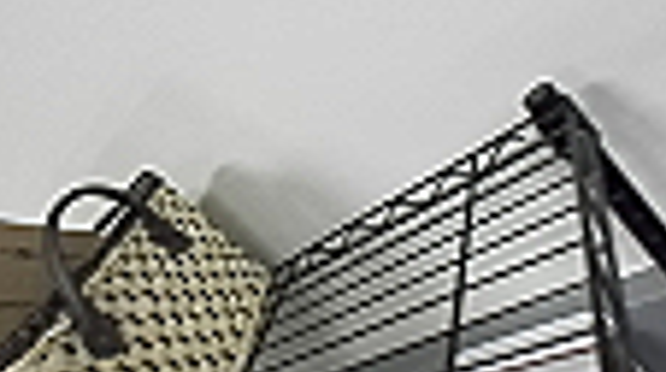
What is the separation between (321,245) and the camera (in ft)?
1.834

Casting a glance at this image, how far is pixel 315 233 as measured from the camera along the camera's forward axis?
22.65 inches

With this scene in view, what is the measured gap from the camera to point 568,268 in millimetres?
486

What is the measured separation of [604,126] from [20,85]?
61.1 centimetres

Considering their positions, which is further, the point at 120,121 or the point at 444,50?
the point at 120,121

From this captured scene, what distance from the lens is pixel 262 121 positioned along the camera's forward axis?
0.500 meters

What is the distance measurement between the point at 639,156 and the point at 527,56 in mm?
117

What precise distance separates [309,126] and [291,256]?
0.196 meters

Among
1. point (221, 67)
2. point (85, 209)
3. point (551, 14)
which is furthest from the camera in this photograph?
point (85, 209)

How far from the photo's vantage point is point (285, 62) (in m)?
0.446

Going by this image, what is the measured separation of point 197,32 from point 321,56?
0.120m

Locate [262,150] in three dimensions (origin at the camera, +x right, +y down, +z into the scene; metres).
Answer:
(-0.072, -0.036, 0.525)

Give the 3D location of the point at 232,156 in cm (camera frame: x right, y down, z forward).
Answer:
(-10.6, -3.1, 54.6)

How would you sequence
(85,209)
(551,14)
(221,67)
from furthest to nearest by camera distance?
(85,209), (221,67), (551,14)

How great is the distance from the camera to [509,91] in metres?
0.390

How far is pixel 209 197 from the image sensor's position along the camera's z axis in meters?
0.606

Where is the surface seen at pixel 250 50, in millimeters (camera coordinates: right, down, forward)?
(-73, -120, 453)

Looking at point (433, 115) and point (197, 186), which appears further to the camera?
point (197, 186)

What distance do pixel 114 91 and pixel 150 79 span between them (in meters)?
0.057

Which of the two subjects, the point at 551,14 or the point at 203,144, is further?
the point at 203,144

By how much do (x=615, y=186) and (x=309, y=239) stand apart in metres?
0.327

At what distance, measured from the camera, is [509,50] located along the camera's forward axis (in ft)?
1.218

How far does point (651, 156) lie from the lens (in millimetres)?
382
